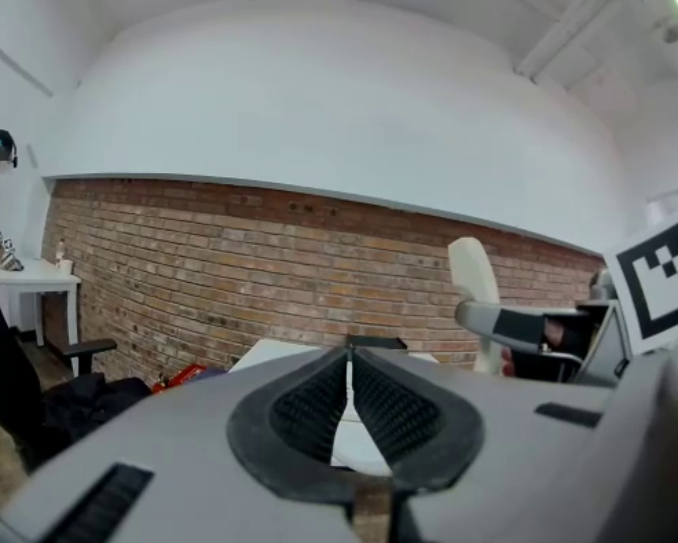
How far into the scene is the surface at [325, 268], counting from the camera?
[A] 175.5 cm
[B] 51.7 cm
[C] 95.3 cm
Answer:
C
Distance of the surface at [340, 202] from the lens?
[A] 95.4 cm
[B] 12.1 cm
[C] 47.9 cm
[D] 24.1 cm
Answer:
A
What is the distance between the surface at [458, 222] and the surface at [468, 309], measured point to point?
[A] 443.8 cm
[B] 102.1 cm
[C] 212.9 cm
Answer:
B
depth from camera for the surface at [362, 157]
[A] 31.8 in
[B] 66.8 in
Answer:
A
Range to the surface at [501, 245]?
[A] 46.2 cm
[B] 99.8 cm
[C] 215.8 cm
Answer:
B
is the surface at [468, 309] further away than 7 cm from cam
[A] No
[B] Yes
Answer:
B
